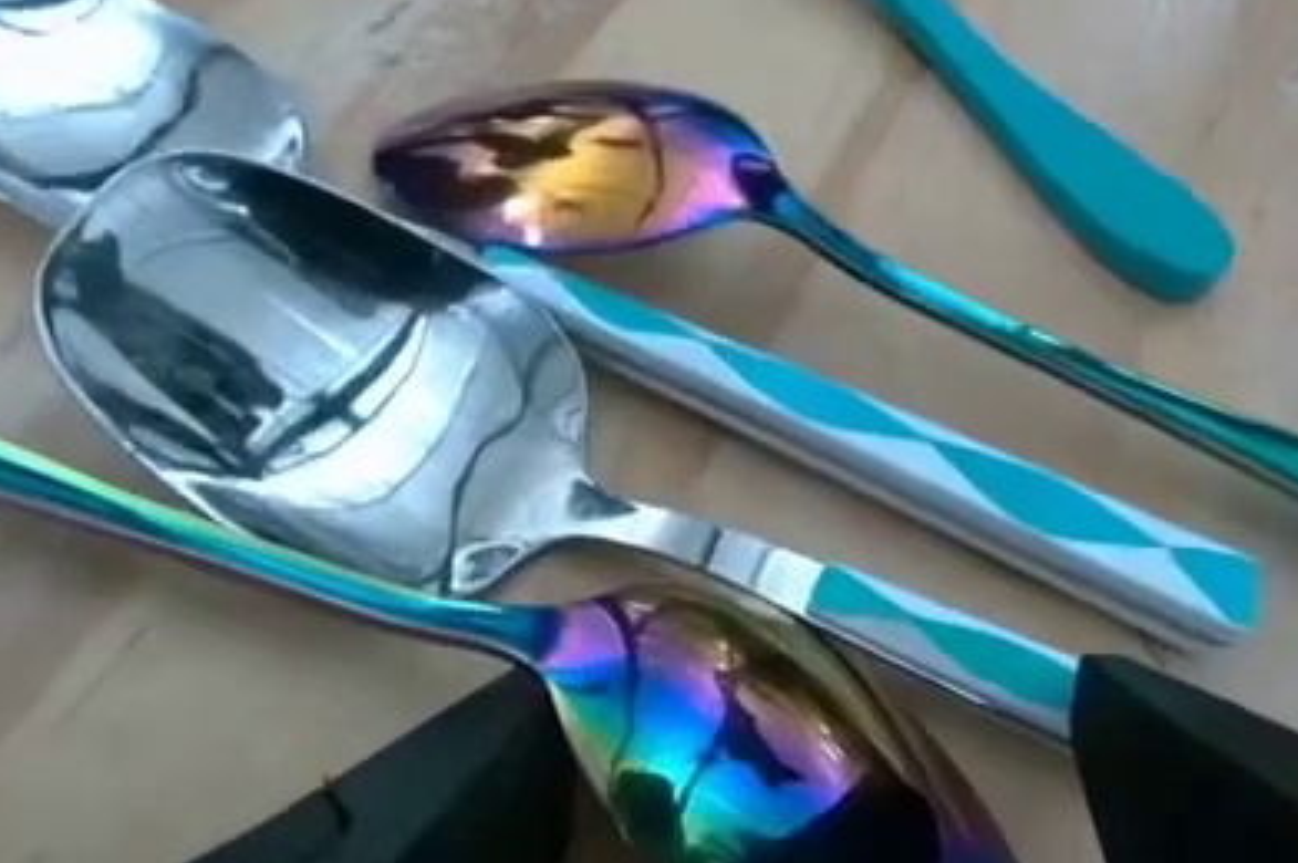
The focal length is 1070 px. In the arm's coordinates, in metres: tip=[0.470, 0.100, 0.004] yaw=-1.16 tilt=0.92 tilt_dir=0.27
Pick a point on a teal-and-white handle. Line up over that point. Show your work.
Teal-and-white handle: at (980, 509)
Going straight down, the gripper lands at: (823, 693)
Offset right in the picture ≈ 0.016 m
Offset up in the picture ≈ 0.018 m
Picture right, in the arm's axes = (cos(yaw), sin(yaw)) = (cos(-1.16), sin(-1.16)) = (0.399, -0.917)
Picture up, in the arm's axes = (-sin(yaw), cos(yaw)) = (0.917, 0.399)
Move = offset right × picture right + offset up × picture up = 0.016 × (0.399, -0.917) + 0.018 × (0.917, 0.399) = (0.023, -0.007) m
Target = tip + move = (0.470, 0.100) + (0.023, -0.007) = (0.493, 0.093) m
Distance to move = √(0.023² + (-0.007)²) = 0.024 m
Lined up to begin with (within 0.02 m)? 0.024 ≥ 0.02, so no
